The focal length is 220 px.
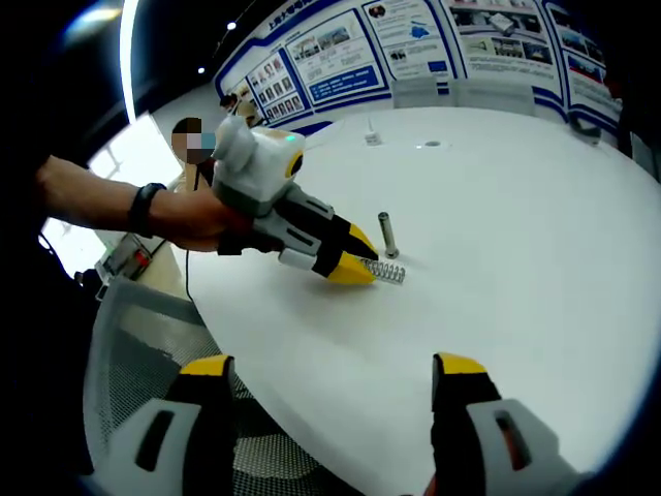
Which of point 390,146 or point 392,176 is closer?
point 392,176

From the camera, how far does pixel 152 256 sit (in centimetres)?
326.1

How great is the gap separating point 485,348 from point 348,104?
2794mm

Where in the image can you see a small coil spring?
[387, 271]

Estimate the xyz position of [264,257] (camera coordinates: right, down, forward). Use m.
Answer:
(-0.112, 0.003, 0.339)

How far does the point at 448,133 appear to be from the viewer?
1.564ft

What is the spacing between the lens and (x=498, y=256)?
19.1cm

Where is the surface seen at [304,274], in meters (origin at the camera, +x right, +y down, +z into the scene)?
(-0.039, 0.024, 0.280)

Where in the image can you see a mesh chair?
[133, 342]

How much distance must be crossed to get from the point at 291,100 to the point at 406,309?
337.6cm

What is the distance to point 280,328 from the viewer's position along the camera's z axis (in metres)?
0.23

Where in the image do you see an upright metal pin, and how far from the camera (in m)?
(387,235), 0.227 m

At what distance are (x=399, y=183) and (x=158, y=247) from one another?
4805mm

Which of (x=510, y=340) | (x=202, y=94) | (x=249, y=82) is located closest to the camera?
(x=510, y=340)

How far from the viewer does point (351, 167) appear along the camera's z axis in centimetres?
48.1

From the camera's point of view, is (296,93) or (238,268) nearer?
(238,268)

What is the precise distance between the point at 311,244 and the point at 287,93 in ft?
10.93

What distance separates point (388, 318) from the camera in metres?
0.20

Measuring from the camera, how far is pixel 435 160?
383 millimetres

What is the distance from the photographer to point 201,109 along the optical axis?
10.273ft
